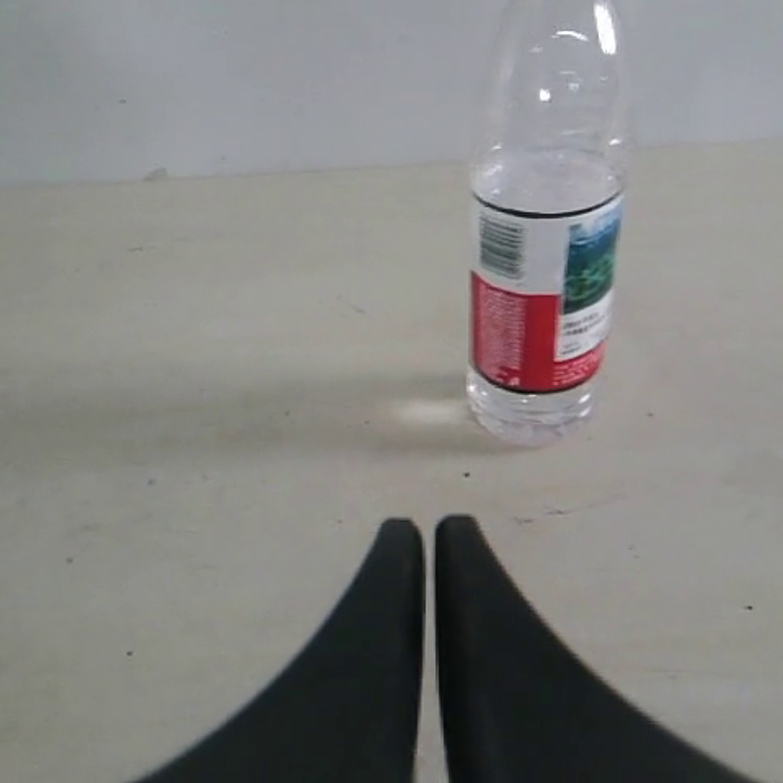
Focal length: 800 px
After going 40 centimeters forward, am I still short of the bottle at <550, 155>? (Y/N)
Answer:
N
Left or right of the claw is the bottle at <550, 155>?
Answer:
Right, judging by the image.
